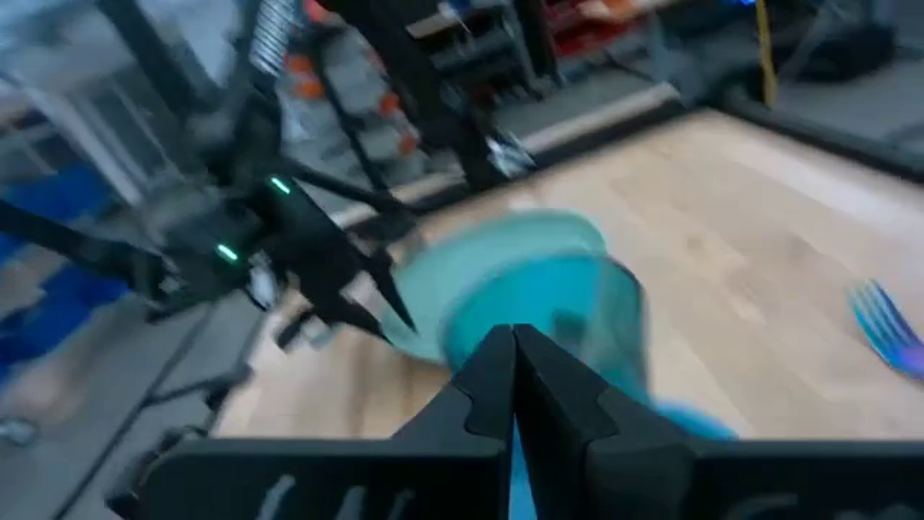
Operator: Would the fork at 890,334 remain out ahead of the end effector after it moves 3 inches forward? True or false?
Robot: true
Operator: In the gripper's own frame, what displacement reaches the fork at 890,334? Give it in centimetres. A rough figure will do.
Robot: right: 26 centimetres, down: 9 centimetres and forward: 17 centimetres
